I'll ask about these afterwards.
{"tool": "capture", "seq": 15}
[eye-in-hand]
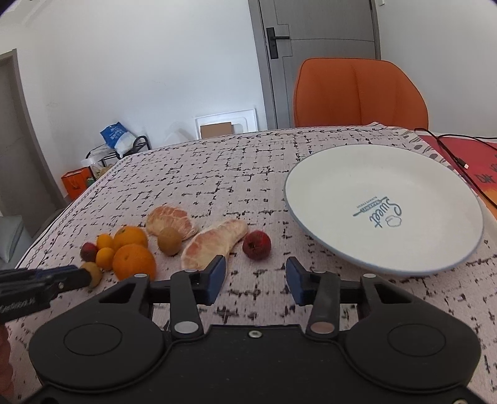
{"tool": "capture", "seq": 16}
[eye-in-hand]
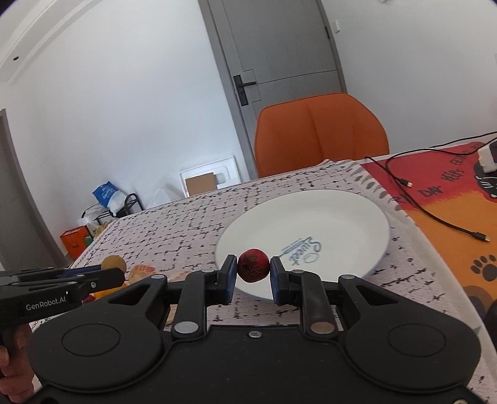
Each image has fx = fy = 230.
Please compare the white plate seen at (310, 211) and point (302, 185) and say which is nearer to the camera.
The white plate seen at (310, 211) is nearer the lens.
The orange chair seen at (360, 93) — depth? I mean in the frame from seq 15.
Depth: 62.8 cm.
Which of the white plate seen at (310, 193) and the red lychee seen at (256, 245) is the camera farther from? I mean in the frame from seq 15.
The white plate is farther.
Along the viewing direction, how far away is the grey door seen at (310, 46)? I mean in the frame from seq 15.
The grey door seen at (310, 46) sits about 124.0 cm away.
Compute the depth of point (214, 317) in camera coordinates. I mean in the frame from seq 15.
The depth is 15.4 cm.
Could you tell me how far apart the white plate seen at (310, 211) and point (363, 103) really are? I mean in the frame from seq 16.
Around 131.5 cm, point to point.
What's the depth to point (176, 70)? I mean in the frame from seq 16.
It's about 142.0 cm away.
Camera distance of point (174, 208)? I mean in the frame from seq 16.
About 52.7 cm from the camera.
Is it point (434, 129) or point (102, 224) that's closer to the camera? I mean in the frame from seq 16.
Point (434, 129) is closest.
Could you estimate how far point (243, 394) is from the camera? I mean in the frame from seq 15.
Approximately 3.5 cm.
